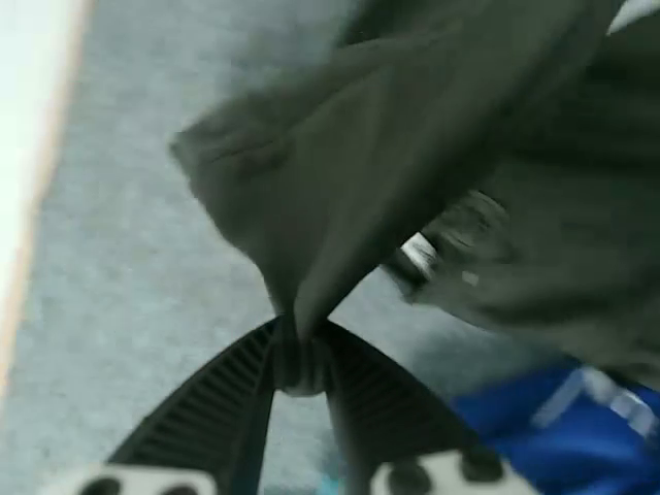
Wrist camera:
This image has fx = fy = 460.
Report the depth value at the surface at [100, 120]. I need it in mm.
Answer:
277 millimetres
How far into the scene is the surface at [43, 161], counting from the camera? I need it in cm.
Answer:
29.5 centimetres
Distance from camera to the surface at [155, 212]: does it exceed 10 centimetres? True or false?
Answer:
True
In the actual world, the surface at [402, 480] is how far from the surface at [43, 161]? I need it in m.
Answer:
0.306 metres
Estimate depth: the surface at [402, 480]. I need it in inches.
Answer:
2.9 inches
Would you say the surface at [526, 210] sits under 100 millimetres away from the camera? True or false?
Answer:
False
